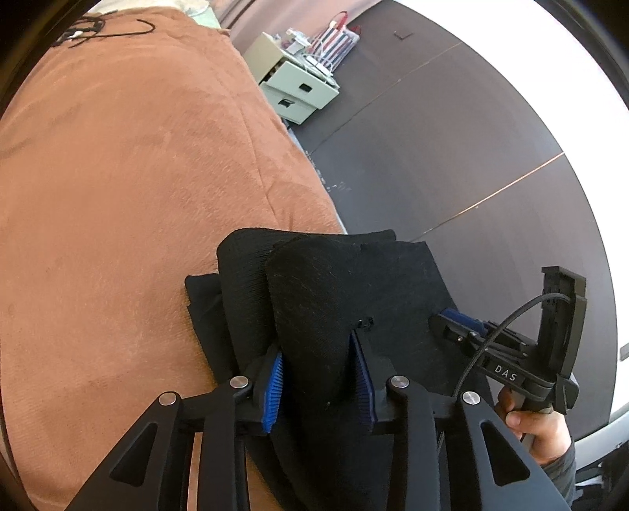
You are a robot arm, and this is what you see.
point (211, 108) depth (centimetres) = 23.6
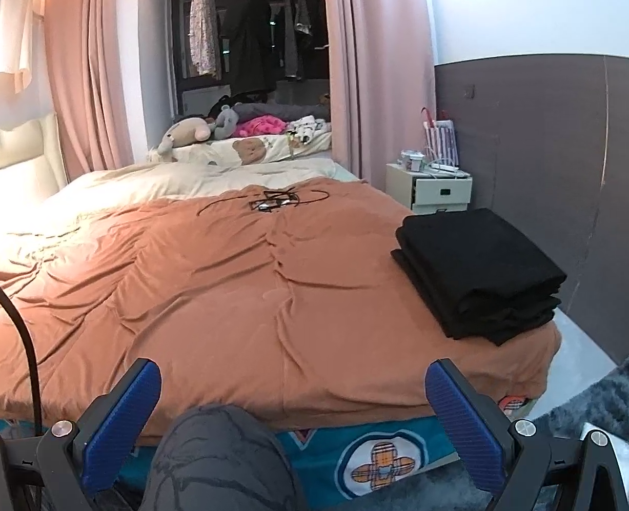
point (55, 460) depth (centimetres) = 5.1
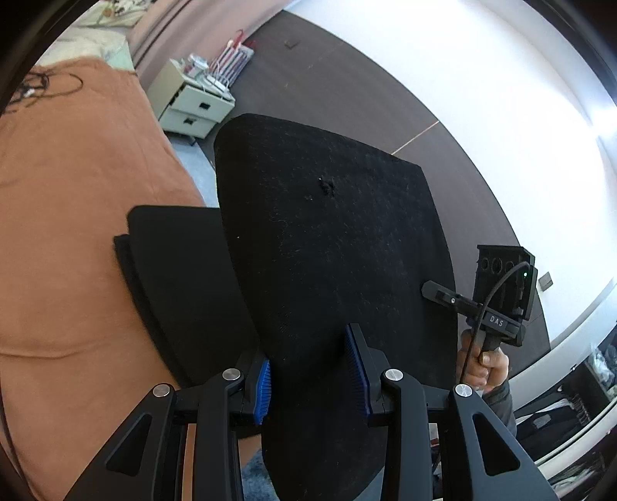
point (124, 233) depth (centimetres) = 22.9
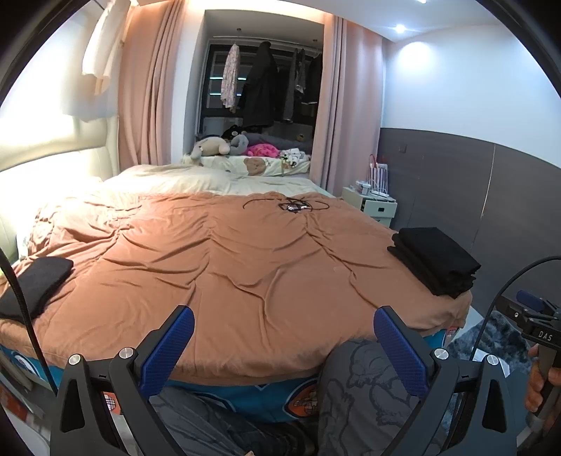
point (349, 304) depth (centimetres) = 46.4
